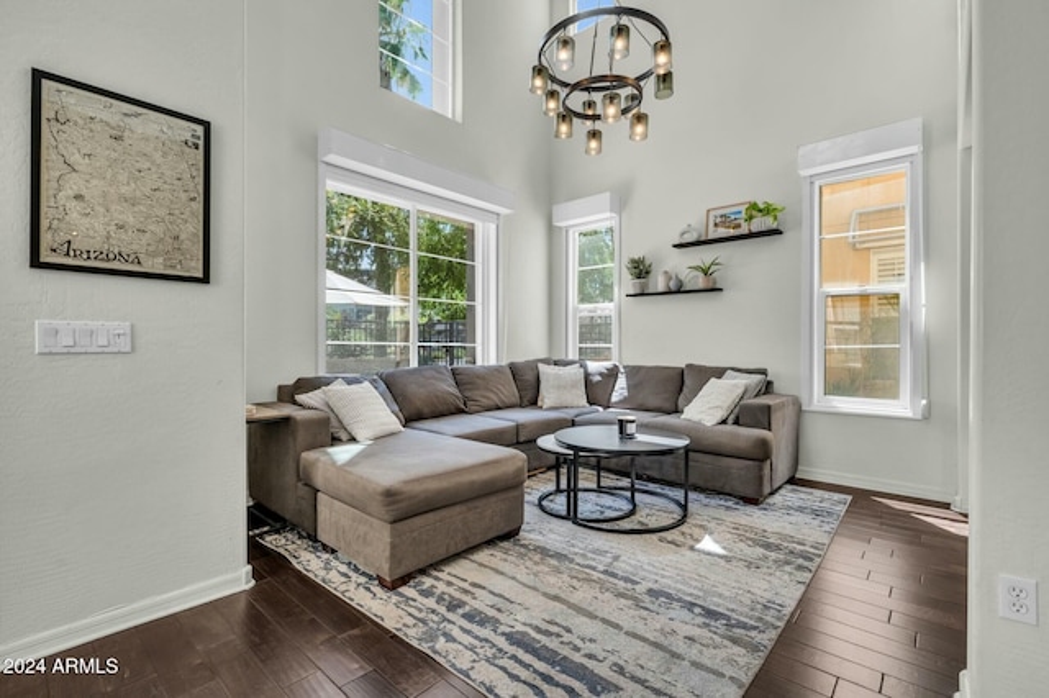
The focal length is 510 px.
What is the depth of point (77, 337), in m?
1.889
